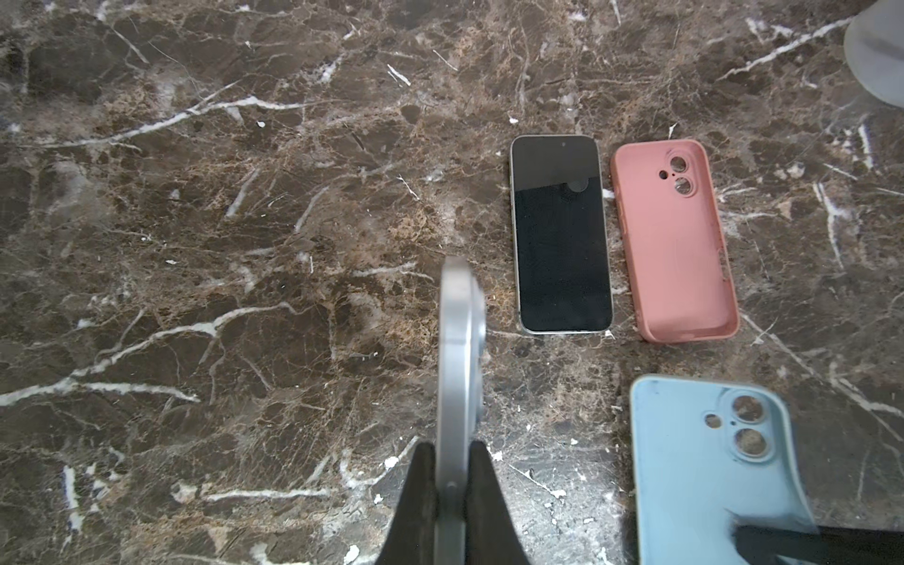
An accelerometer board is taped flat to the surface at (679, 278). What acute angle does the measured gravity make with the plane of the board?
89 deg.

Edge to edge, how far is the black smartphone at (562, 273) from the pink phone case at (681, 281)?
10 mm.

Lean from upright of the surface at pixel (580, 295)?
89 deg.

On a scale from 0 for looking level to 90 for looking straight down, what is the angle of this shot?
80 deg.

